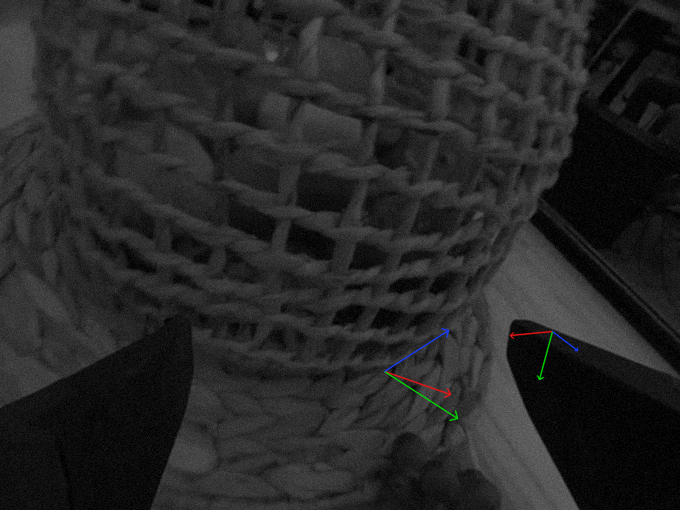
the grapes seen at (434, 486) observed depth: 19.8cm
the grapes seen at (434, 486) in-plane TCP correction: 4.1cm right, then 10.7cm down
